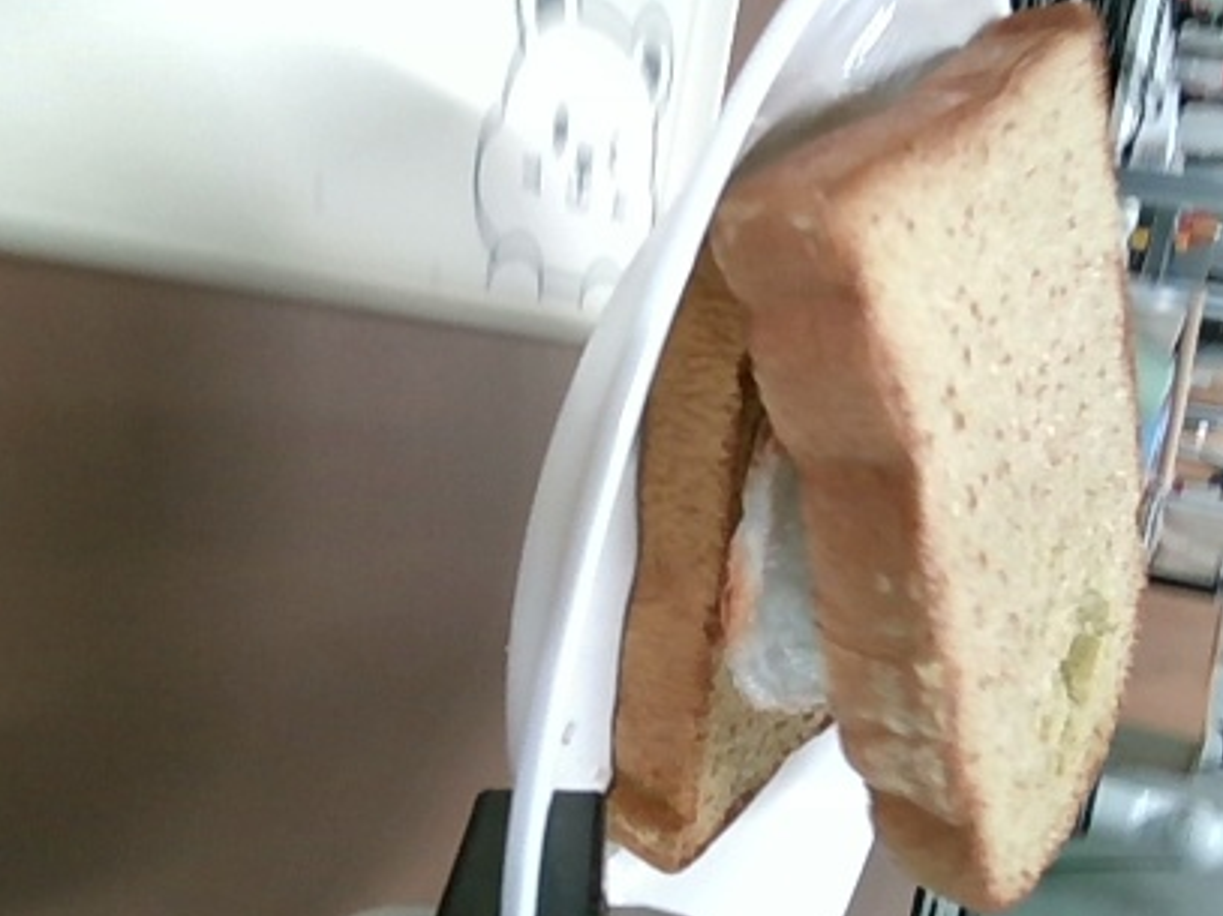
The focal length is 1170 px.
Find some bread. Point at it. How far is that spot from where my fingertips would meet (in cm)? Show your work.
Where the fingertips would meet: pixel (534, 858), depth ≈ 16.4 cm
Bread: pixel (921, 262), depth ≈ 15.2 cm
Forward = object depth - fingertip depth = 15.2 - 16.4 = -1.2 cm
Right of the fingertips ≈ 5.1 cm
Down from the fingertips ≈ -8.3 cm
Distance = √(forward² + right² + down²) = √((-1.2)² + 5.1² + (-8.3)²) = 9.8 cm
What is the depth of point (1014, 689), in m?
0.18
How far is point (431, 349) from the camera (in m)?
0.31
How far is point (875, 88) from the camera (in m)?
0.18
